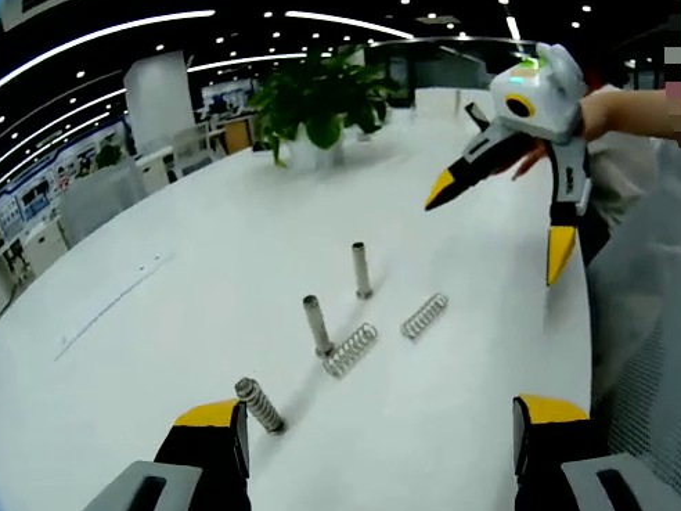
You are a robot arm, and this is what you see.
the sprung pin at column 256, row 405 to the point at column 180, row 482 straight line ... 11.4 cm
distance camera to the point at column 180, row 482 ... 5.3 cm
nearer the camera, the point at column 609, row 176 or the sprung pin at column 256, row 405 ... the sprung pin at column 256, row 405
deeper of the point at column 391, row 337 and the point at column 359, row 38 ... the point at column 359, row 38
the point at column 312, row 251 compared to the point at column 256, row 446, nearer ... the point at column 256, row 446
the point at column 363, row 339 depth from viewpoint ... 24.4 cm
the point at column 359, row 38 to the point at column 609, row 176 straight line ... 644.8 cm
